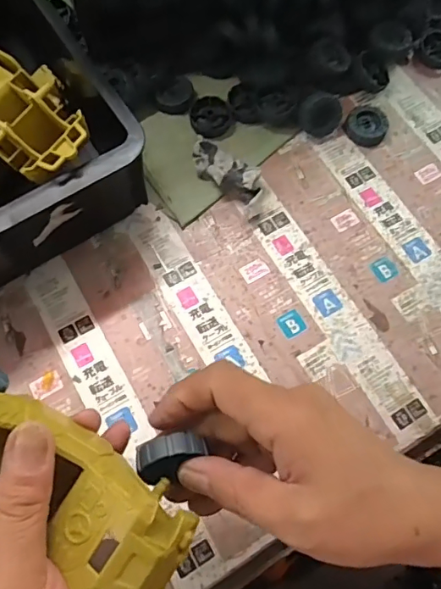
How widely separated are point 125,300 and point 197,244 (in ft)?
0.257

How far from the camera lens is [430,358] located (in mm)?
400

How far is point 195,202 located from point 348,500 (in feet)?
0.953

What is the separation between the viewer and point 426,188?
0.452m

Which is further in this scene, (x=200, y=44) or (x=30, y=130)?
(x=200, y=44)

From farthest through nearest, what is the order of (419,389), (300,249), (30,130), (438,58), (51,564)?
(438,58)
(300,249)
(419,389)
(30,130)
(51,564)

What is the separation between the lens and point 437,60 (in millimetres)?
492

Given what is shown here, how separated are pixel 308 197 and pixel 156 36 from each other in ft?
0.675

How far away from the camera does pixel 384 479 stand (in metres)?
0.228

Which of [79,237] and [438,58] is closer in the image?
[79,237]

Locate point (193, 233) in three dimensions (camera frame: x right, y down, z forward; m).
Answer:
(-0.024, -0.053, 0.434)

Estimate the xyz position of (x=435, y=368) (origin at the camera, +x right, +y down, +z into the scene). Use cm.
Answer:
(17.1, 5.9, 39.8)

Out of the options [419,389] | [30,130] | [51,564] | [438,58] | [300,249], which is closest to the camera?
[51,564]

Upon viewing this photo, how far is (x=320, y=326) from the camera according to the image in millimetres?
409

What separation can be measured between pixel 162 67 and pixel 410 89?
24.2 cm

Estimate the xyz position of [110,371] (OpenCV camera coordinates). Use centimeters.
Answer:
(-8.6, 6.0, 39.0)

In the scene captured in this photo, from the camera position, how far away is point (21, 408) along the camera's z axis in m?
0.233

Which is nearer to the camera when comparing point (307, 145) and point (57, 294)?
point (57, 294)

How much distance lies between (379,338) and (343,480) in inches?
7.95

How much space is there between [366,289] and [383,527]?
23.0 cm

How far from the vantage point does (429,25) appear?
0.485 metres

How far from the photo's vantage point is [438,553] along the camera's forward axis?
0.229 m

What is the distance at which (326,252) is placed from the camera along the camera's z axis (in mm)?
433
